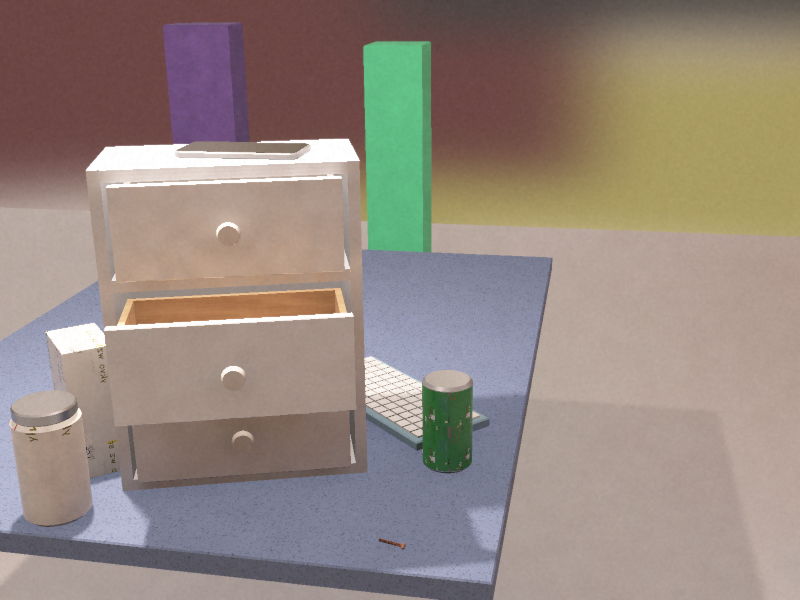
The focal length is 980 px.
What depth does the camera see the jar at column 50, row 458 at?
1: 1.14 meters
2: 2.02 meters
3: 3.59 meters
4: 0.64 meters
1: 1.14 meters

Less than 0.56 meters from the camera: is that where the surface at column 162, row 407 is?
1: No
2: Yes
1: No

Depth of the can at column 447, row 421 from the viewer?
1: 0.66 meters
2: 4.50 meters
3: 1.25 meters
4: 2.38 meters
3: 1.25 meters

Estimate the distance between the camera and the phone at column 243, row 150.
1: 1.18 meters
2: 4.85 meters
3: 2.40 meters
1: 1.18 meters

Quick one: depth of the box at column 90, row 388?
1: 0.15 meters
2: 0.31 meters
3: 0.62 meters
4: 1.25 meters
4: 1.25 meters

